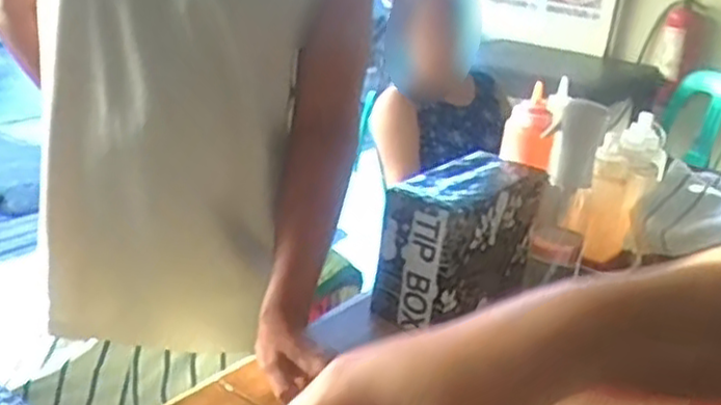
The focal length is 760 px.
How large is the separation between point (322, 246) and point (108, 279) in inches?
10.56

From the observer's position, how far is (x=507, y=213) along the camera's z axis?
1.04m

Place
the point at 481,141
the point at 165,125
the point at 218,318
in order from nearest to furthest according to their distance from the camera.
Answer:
the point at 165,125 < the point at 218,318 < the point at 481,141

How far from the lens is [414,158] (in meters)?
2.29

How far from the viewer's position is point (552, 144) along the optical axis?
1.13m

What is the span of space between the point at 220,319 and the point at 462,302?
12.49 inches

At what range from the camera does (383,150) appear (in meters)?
2.25

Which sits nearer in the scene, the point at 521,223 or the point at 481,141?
the point at 521,223

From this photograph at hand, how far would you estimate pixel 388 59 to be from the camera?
262.1cm

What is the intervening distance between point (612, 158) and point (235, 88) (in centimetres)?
54.5

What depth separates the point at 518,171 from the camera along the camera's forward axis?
1.08 metres

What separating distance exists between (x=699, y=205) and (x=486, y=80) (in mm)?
1613

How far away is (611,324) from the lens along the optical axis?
291 millimetres

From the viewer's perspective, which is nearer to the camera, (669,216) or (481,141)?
(669,216)

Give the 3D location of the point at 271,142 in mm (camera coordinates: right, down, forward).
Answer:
(-114, -77, 981)

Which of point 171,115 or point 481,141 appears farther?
point 481,141

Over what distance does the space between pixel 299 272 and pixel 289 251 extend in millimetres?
28

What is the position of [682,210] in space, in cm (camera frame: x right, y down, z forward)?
(43.6, 1.1, 103.8)

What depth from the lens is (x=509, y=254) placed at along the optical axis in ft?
3.57

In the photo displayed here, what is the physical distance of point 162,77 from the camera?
90.2 centimetres

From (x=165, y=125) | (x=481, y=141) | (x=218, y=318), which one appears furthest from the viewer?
(x=481, y=141)

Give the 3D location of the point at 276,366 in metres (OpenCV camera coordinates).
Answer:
(-0.088, 0.172, 0.805)

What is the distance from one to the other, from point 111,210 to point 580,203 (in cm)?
62.3
